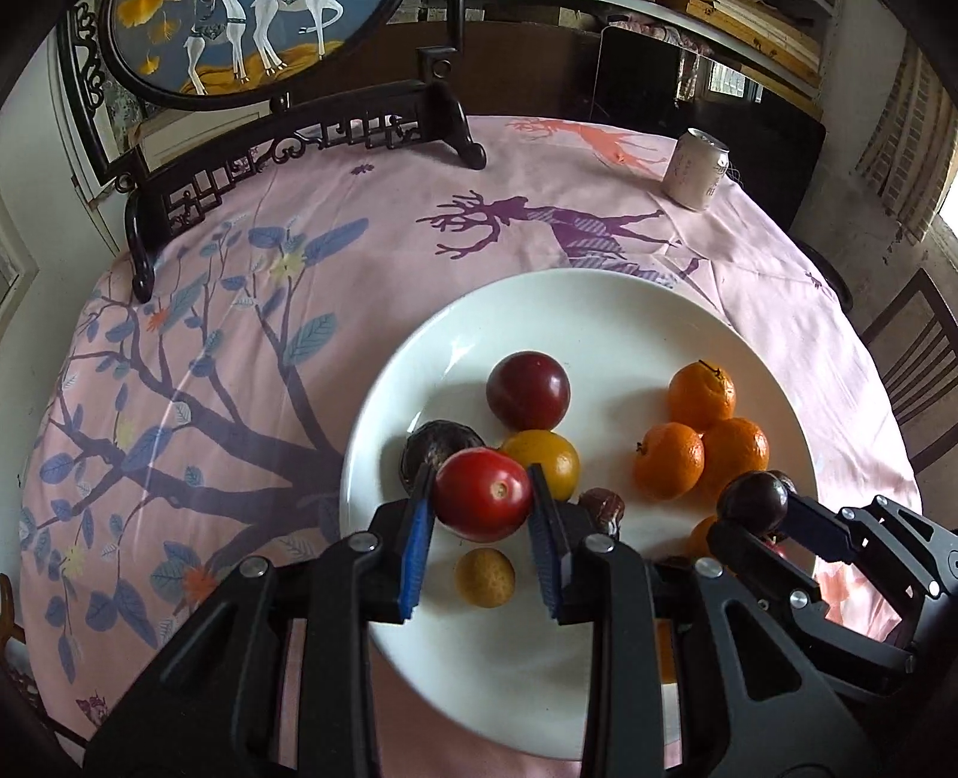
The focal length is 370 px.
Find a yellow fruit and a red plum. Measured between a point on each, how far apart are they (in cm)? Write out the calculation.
Yellow fruit: at (554, 461), depth ≈ 14.1 cm
Red plum: at (528, 391), depth ≈ 15.9 cm
Gap in the image plane ≈ 2.9 cm
Depth gap = 15.9 − 14.1 = 1.8 cm
Straight-line distance = √(gap in the image plane² + depth gap²) = √(2.9² + 1.8²) = 3.4 cm
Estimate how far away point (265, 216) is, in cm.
28.4
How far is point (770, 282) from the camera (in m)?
0.275
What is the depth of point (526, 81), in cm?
75.1
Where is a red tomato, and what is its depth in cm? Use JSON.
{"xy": [482, 501], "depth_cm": 9.8}
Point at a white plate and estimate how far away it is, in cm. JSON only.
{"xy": [599, 312], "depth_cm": 21.1}
